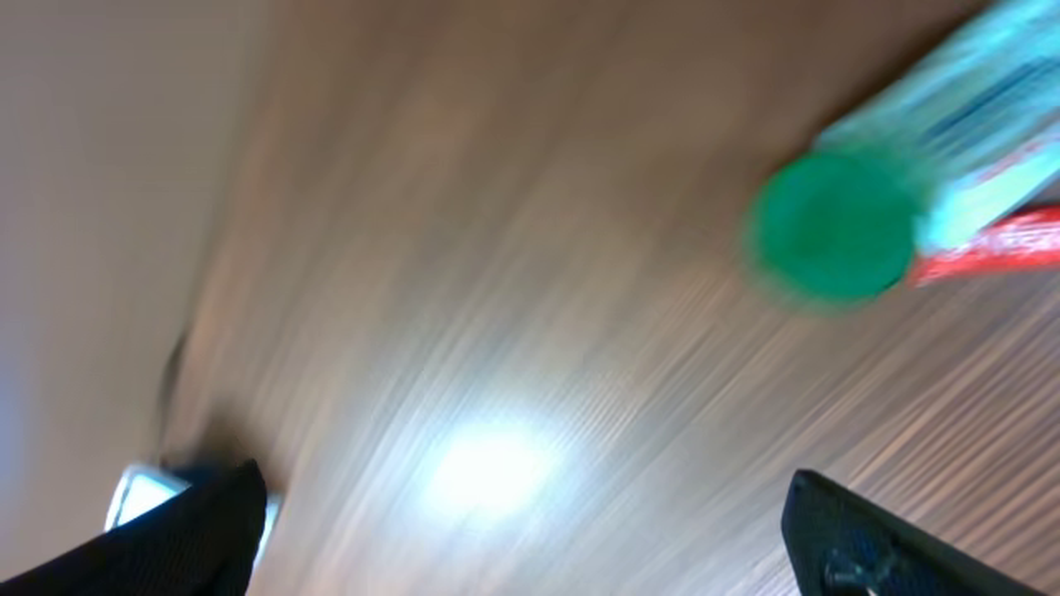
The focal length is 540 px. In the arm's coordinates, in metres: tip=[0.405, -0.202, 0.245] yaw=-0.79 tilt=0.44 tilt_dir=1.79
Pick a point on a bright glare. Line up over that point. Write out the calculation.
Bright glare: at (494, 469)
Spot straight below the gripper: (684, 278)
Offset right in the image ~ -0.129 m
Offset up in the image ~ -0.155 m
Image right, in the arm's axes = (cos(yaw), sin(yaw)) = (cos(-0.79), sin(-0.79)) = (0.704, -0.710)
Image up, in the arm's axes = (-sin(yaw), cos(yaw)) = (0.710, 0.704)
Move = offset right * image right + offset up * image up = -0.129 * (0.704, -0.710) + (-0.155) * (0.710, 0.704) = (-0.201, -0.018) m
Target = tip + move = (0.405, -0.202) + (-0.201, -0.018) = (0.204, -0.220) m
Length of the move = sqrt((-0.201)**2 + (-0.018)**2) = 0.202 m
Lined up to begin with (within 0.02 m)? 0.202 >= 0.02, so no
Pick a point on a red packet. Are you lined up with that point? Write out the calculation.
Red packet: at (1017, 245)
Spot straight below the gripper: (684, 278)
Offset right in the image ~ 0.151 m
Offset up in the image ~ 0.028 m
Image right, in the arm's axes = (cos(yaw), sin(yaw)) = (cos(-0.79), sin(-0.79)) = (0.704, -0.710)
Image up, in the arm's axes = (-sin(yaw), cos(yaw)) = (0.710, 0.704)
Move = offset right * image right + offset up * image up = 0.151 * (0.704, -0.710) + 0.028 * (0.710, 0.704) = (0.126, -0.087) m
Target = tip + move = (0.405, -0.202) + (0.126, -0.087) = (0.531, -0.289) m
Length of the move = sqrt(0.126**2 + (-0.087)**2) = 0.153 m
Lined up (within 0.02 m)? 0.153 >= 0.02, so no
